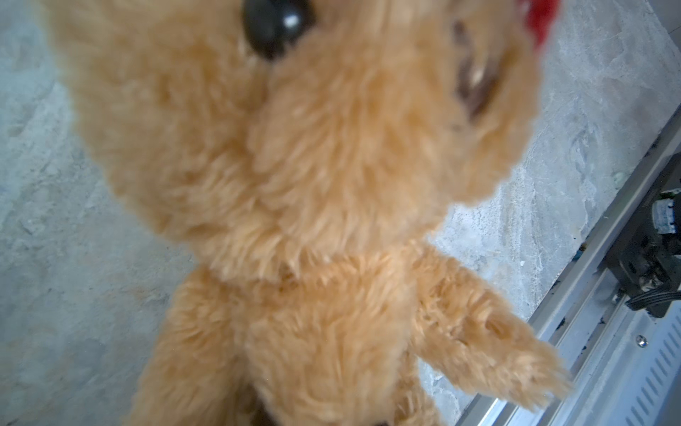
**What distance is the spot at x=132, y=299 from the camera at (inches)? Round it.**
6 in

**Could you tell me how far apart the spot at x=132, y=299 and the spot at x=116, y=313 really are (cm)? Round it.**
1 cm

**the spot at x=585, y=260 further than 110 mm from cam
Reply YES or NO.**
YES

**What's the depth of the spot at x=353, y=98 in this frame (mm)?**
50 mm

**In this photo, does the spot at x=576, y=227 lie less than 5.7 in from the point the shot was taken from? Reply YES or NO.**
NO

